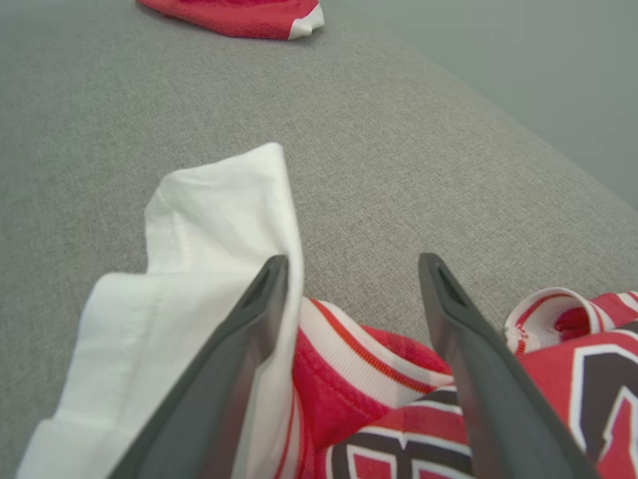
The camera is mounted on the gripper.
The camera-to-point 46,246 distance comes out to 0.168 meters.
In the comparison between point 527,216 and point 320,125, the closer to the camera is point 527,216.
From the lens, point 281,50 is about 0.288 meters away.
